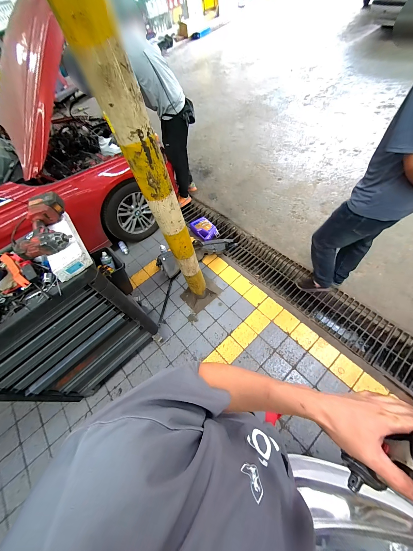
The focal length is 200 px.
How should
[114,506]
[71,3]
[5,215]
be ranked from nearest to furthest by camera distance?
[114,506] < [71,3] < [5,215]

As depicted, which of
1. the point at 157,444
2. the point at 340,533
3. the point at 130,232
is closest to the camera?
the point at 157,444

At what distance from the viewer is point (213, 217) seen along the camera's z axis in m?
2.431

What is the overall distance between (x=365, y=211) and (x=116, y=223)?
6.368ft

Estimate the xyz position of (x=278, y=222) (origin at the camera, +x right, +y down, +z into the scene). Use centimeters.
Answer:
(78.9, -57.8, 219.1)

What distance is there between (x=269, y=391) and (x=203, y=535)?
0.754 feet

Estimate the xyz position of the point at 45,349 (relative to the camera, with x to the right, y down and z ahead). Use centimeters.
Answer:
(-71.6, 32.9, 89.2)

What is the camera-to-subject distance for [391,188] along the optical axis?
89.2 cm

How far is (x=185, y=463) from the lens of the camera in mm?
177

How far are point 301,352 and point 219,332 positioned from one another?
1.953 ft

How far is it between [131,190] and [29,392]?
164.2 centimetres

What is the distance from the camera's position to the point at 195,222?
2259mm

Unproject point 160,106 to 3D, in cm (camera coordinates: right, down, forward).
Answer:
(-38.5, -141.7, 168.7)

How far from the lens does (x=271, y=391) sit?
0.349 m

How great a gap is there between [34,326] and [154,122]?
233.4cm

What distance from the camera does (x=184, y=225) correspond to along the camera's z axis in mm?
1061

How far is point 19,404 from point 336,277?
2.592 metres

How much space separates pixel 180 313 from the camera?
5.571 feet

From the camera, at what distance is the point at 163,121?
5.908 ft

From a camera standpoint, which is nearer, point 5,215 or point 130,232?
point 5,215

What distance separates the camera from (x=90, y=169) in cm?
171.5

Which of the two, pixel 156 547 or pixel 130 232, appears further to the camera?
pixel 130 232

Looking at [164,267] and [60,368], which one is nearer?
[60,368]
